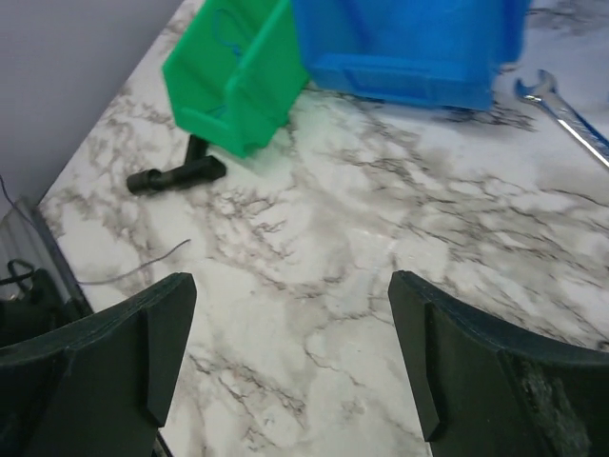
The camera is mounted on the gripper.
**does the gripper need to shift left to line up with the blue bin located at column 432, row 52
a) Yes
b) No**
b) No

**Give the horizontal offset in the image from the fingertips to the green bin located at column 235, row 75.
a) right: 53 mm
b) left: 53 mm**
b) left: 53 mm

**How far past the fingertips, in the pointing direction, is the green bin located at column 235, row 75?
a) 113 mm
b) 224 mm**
b) 224 mm

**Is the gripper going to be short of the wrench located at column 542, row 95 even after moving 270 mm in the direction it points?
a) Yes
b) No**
b) No

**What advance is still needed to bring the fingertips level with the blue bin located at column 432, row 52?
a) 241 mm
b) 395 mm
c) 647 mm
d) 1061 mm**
a) 241 mm

